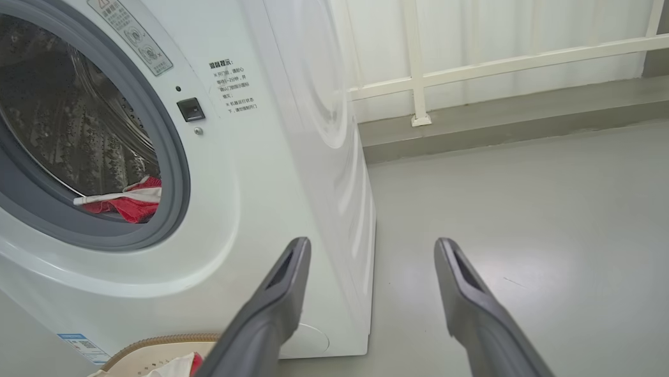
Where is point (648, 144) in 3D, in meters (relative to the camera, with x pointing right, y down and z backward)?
(0.852, -0.121, -0.772)

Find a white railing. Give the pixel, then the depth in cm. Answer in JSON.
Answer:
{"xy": [530, 60], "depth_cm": 95.0}

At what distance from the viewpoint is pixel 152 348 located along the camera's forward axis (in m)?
0.508

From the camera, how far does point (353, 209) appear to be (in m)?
0.544

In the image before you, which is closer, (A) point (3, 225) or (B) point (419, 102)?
(A) point (3, 225)

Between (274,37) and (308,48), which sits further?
(308,48)

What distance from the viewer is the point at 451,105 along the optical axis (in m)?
1.158

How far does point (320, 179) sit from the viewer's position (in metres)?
0.379

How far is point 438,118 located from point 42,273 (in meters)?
1.089

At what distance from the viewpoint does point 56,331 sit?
1.898 feet

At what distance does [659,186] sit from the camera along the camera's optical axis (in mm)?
642

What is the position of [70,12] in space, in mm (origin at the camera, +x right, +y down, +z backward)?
(-233, -156, -287)

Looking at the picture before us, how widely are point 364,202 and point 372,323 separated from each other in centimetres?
23.6

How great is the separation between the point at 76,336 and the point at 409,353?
0.592 meters

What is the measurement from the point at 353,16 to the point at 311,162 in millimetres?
822

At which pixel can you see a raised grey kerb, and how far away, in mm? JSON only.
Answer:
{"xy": [528, 119], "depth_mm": 939}

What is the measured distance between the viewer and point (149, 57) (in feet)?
0.983

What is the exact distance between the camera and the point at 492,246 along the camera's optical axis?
644mm

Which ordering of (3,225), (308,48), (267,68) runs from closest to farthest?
(267,68), (308,48), (3,225)
